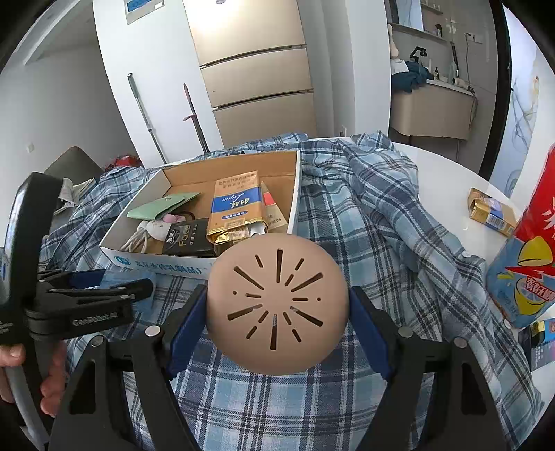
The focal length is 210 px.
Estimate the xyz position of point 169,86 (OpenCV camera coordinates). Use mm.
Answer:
(-804, -1084, 1164)

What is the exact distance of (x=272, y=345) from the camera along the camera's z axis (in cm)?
9.2

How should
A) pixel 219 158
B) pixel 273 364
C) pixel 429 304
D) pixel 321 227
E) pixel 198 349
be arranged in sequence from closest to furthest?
pixel 273 364 → pixel 429 304 → pixel 198 349 → pixel 321 227 → pixel 219 158

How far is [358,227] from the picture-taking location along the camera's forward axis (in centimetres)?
21.1

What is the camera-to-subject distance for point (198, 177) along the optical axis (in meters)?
0.327

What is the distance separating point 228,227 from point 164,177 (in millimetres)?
229

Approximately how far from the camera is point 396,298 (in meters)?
0.151

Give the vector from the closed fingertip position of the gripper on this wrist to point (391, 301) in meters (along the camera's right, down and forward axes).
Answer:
(0.094, 0.022, 0.023)

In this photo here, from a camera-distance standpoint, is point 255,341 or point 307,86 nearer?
point 255,341

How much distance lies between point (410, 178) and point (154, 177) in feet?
1.241

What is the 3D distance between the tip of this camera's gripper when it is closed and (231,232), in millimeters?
83

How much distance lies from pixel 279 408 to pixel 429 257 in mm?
155

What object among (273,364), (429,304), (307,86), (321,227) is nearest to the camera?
(273,364)

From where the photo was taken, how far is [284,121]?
1010 millimetres

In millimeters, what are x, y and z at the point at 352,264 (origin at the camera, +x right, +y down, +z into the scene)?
(71, 30, 189)

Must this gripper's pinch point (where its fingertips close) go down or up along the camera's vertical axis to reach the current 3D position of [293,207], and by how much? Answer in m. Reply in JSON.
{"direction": "up", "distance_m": 0.058}

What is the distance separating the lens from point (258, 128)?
1.037 metres

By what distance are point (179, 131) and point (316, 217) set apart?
166.7 centimetres

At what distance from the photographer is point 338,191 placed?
0.253m

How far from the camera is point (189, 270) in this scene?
7.34 inches

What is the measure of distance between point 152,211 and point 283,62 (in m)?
0.966

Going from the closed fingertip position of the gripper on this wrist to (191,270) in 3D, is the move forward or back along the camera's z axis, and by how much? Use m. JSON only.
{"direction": "forward", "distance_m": 0.057}

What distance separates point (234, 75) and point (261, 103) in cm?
20.7

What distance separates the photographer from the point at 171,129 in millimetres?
1426

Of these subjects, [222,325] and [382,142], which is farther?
[382,142]

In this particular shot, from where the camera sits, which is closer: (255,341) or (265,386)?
(255,341)

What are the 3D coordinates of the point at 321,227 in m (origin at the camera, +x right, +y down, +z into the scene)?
(0.048, -0.004, 0.227)
